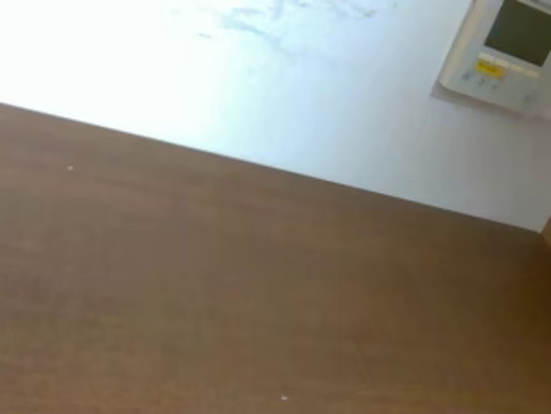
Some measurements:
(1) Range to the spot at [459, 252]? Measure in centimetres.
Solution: about 62.3 cm
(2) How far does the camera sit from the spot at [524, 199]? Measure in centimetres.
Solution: about 73.1 cm
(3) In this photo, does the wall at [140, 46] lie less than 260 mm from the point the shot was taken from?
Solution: no
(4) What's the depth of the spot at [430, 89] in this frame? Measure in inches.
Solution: about 25.1 in
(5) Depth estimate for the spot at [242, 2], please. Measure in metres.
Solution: about 0.569 m
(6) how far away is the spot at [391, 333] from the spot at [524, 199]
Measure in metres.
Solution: about 0.384 m
